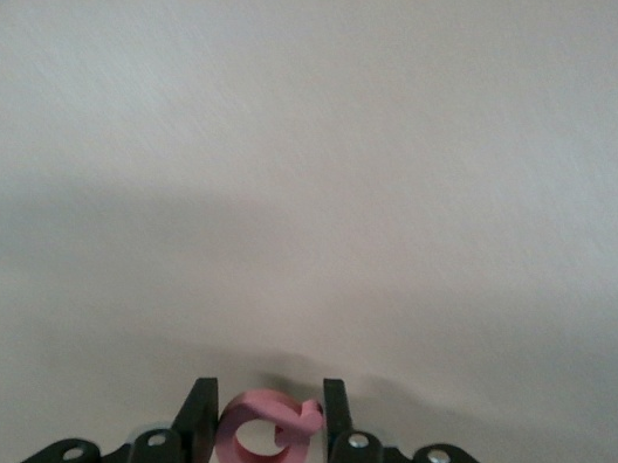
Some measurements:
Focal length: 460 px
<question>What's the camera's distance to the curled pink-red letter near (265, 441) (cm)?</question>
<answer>18.6 centimetres</answer>
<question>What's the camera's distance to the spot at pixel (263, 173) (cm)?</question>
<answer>18.0 centimetres</answer>
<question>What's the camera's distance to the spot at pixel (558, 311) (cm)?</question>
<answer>17.2 centimetres</answer>
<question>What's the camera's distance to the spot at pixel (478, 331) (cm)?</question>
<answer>17.6 centimetres</answer>
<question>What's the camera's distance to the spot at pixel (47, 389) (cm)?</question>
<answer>19.6 centimetres</answer>
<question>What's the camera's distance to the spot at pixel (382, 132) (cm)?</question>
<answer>17.5 centimetres</answer>
